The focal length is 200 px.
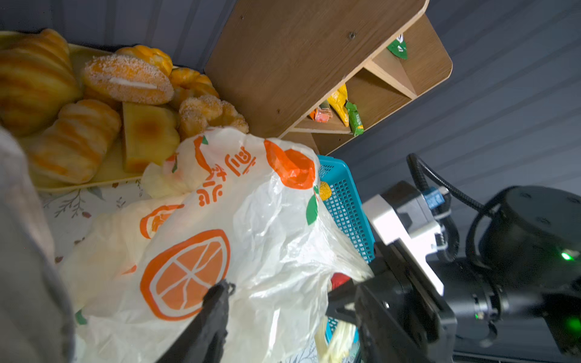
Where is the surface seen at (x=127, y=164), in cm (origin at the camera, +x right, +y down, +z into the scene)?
(-23.7, -2.4, 29.4)

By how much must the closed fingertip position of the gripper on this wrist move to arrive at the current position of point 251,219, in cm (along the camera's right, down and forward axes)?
(-2.5, -2.8, 3.9)

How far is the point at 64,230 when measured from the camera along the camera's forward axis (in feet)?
0.829

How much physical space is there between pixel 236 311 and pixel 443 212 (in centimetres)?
18.8

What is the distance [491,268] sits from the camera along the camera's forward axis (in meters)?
0.187

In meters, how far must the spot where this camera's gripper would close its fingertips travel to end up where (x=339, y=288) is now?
0.142

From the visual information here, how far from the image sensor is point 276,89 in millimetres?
355

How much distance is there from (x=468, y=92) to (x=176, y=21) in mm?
656

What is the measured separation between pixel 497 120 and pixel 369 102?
0.289 meters

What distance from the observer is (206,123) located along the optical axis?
0.348m

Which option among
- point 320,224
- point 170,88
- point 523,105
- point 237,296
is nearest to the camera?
point 237,296

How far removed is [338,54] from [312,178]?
0.205 metres

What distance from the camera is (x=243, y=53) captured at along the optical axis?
1.303ft

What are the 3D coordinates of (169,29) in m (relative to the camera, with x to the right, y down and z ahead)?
(-0.224, -0.264, 0.377)

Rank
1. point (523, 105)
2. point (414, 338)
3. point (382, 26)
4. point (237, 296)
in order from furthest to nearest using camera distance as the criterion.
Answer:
1. point (523, 105)
2. point (382, 26)
3. point (414, 338)
4. point (237, 296)

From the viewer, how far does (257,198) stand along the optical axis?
135 mm

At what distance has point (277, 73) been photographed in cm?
34.7

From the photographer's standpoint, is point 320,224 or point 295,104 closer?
point 320,224

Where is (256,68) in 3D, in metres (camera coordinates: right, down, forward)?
(-0.064, -0.198, 0.379)

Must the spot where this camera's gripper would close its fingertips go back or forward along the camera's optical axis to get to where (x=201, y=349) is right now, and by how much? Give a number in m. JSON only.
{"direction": "back", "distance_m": 0.027}

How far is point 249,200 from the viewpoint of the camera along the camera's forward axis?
133 millimetres

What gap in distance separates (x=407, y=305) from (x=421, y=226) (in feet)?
0.241

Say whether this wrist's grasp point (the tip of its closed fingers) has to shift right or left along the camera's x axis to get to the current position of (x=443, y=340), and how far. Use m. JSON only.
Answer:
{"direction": "right", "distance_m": 0.124}

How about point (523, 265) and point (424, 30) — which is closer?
point (523, 265)

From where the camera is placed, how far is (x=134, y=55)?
1.124ft

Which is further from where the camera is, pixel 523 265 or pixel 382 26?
pixel 382 26

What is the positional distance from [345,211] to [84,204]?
0.538 metres
